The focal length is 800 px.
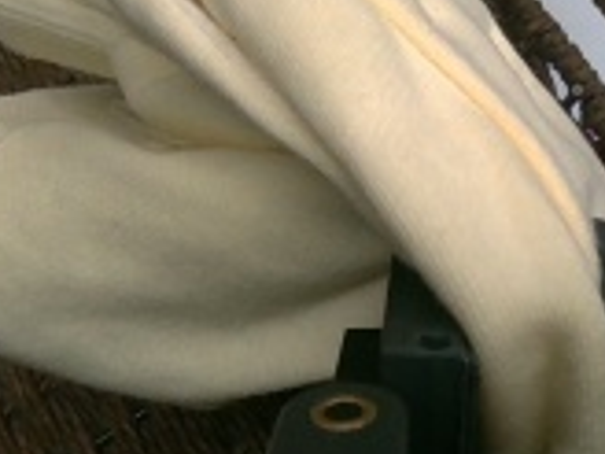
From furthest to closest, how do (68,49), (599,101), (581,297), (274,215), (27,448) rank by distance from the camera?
(27,448), (599,101), (68,49), (274,215), (581,297)

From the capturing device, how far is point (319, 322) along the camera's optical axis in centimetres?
11.9

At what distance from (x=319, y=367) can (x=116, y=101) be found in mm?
54

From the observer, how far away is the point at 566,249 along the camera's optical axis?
84 millimetres

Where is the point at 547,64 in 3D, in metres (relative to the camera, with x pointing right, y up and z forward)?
(0.066, 0.044, 0.210)

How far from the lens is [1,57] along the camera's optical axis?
260mm

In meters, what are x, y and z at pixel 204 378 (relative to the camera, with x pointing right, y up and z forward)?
(-0.014, -0.023, 0.126)

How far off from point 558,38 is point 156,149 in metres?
0.13

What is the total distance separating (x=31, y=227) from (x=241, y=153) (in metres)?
0.03

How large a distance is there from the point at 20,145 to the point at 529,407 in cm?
8.3

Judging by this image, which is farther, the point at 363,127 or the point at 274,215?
the point at 274,215

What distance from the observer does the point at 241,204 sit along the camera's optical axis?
10.7 cm

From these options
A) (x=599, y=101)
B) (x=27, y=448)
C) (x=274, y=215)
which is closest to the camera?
(x=274, y=215)

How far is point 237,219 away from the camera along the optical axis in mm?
107

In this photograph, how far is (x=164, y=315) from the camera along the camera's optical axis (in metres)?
0.12

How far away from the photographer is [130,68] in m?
0.11

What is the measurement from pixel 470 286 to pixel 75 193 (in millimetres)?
61

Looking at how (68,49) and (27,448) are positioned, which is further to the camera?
(27,448)

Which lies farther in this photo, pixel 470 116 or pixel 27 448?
pixel 27 448

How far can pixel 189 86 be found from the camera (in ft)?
0.34

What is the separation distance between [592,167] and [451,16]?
0.03 meters

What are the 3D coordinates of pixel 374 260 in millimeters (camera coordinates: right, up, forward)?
(10, -4, 106)

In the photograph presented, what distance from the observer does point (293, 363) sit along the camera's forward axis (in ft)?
0.40
